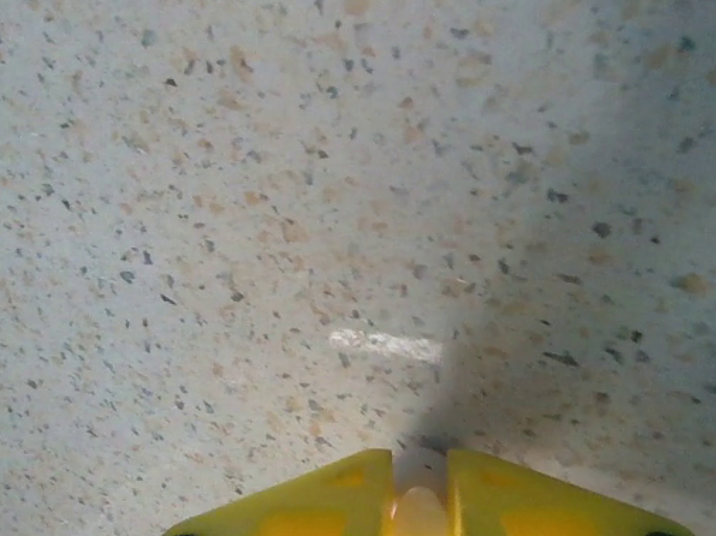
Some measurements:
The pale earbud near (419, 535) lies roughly 0.4 inches from the fingertips.
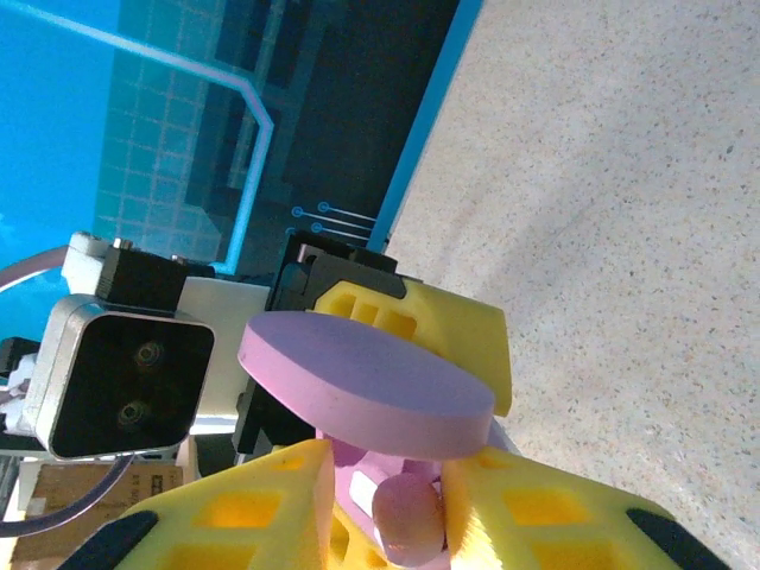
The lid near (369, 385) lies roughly 1.0 inches from the fingertips.
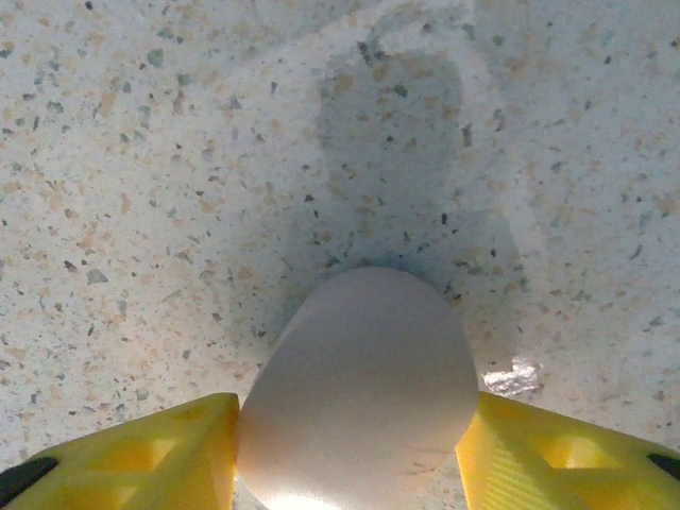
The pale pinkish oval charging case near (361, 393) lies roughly 1.0 inches from the fingertips.
